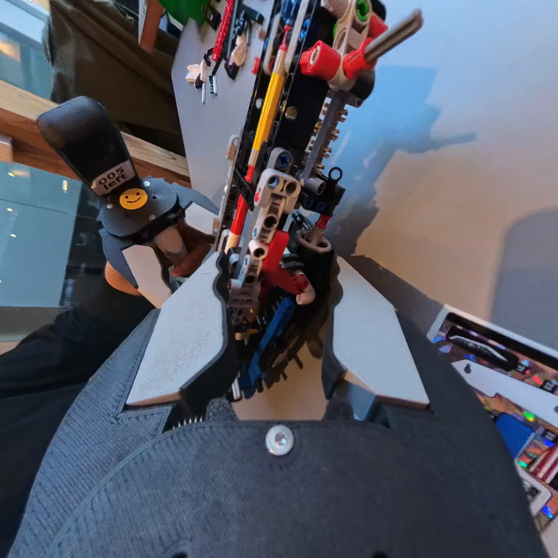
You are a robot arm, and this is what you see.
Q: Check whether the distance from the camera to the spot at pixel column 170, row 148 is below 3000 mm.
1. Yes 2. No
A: 1.
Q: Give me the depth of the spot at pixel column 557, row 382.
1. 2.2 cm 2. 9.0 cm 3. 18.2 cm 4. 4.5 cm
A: 2.
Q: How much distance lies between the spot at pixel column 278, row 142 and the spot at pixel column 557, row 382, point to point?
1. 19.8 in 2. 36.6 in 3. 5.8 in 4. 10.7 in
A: 3.
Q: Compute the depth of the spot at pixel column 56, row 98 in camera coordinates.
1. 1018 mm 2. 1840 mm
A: 1.
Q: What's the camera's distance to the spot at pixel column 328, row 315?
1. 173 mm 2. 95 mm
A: 1.
